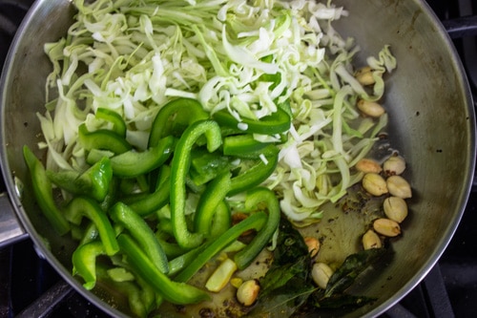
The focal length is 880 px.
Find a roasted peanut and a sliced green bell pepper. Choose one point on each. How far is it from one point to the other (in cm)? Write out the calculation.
Roasted peanut: at (386, 227), depth: about 51.5 cm
Sliced green bell pepper: at (181, 176), depth: about 46.9 cm
Offset across the image: about 12.1 cm
Depth offset = 51.5 - 46.9 = 4.6 cm
Distance = sqrt(offset across the image^2 + depth offset^2) = sqrt(12.1^2 + 4.6^2) = 12.9 cm
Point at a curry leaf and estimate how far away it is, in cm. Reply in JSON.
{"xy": [352, 269], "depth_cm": 49.5}
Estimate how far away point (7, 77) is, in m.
0.48
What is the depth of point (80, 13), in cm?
51.7
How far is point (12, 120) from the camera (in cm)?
48.8
